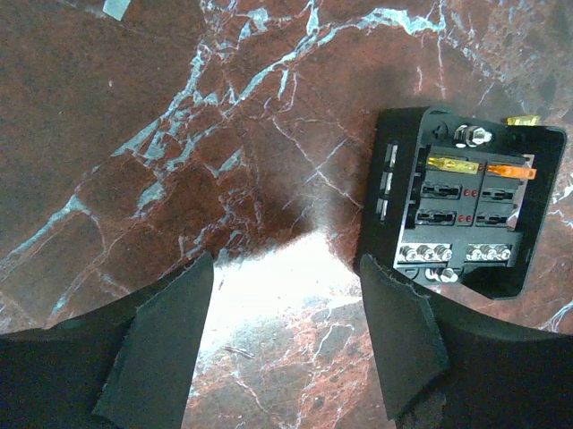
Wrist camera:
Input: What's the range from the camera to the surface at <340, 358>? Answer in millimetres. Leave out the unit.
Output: 196
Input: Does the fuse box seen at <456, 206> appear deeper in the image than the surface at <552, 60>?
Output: No
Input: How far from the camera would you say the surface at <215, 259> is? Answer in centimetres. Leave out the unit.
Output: 15.9
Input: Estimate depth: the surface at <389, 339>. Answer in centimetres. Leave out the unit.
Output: 10.7
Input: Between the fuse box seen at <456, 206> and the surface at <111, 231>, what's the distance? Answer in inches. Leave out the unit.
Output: 6.0
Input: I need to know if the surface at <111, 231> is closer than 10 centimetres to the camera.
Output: No
